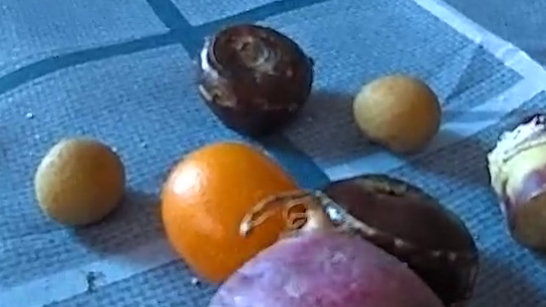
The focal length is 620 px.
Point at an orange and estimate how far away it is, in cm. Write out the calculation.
Position in the image: (221, 182)
Edge pixels: (171, 244), (277, 163)
Apparent size = sqrt((277 - 171)**2 + (244 - 163)**2) = 133 px
Physical size ~ 3.5 cm
Depth = focal length * physical size / apparent size = 620 * 3.5 / 133 = 16.3 cm
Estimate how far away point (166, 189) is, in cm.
15.6
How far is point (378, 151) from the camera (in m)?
0.205
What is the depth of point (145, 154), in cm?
19.7
